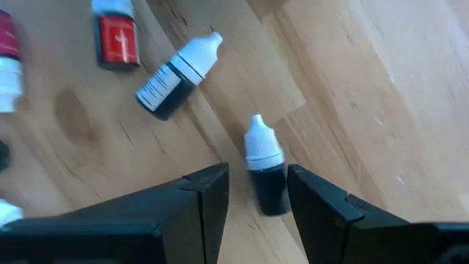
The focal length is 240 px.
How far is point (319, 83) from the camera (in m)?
0.124
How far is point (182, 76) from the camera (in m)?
0.107
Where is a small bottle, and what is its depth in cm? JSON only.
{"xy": [170, 86], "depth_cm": 10.6}
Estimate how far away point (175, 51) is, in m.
0.122
